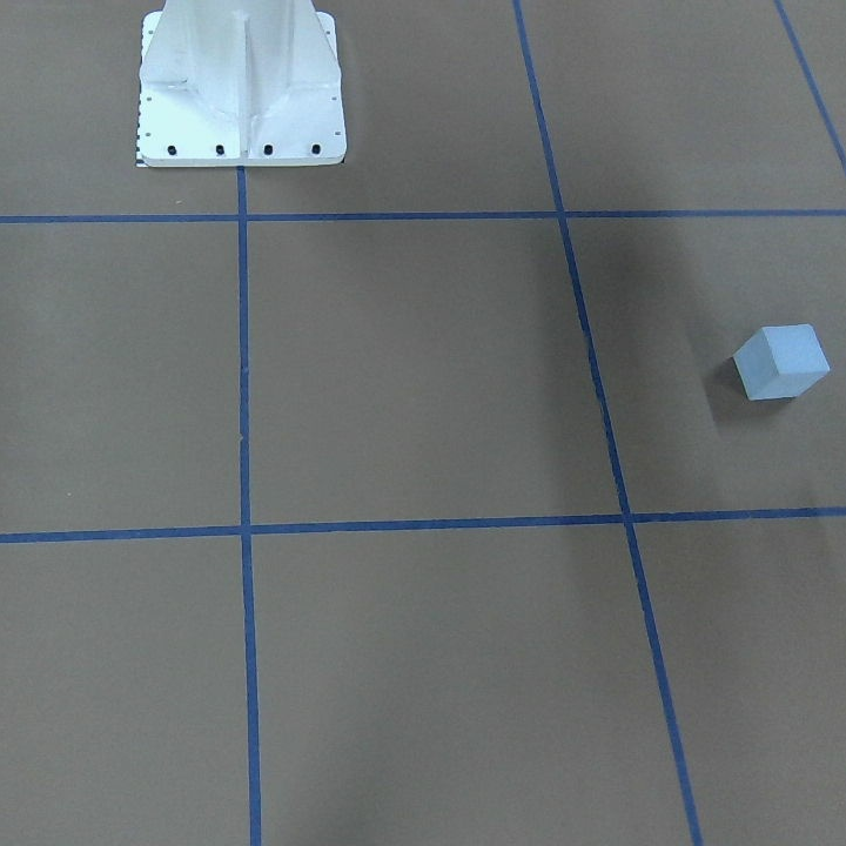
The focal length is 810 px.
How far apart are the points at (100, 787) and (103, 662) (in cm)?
11.0
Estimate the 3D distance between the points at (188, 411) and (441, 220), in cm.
40.4
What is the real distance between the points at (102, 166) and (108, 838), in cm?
75.8
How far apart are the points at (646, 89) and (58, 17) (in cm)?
81.9
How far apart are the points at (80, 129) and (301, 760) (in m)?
0.802
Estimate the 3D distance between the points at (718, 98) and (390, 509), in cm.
77.5
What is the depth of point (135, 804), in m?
0.724
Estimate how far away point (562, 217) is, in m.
1.018
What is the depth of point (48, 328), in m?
0.922
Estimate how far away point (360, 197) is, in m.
1.017
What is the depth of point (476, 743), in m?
0.757
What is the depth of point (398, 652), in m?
0.790
